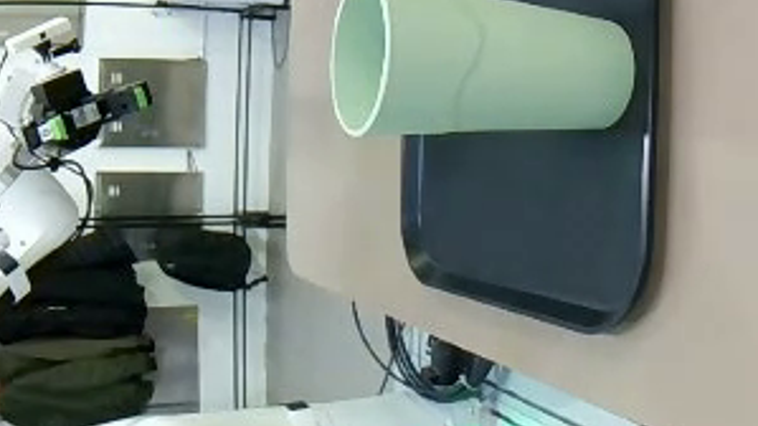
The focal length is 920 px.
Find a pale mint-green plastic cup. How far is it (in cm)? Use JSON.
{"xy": [432, 59], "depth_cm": 44.9}
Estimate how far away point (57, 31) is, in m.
0.970
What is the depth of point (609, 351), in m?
0.550
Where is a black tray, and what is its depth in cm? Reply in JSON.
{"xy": [523, 221], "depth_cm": 63.7}
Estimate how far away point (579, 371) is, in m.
0.580
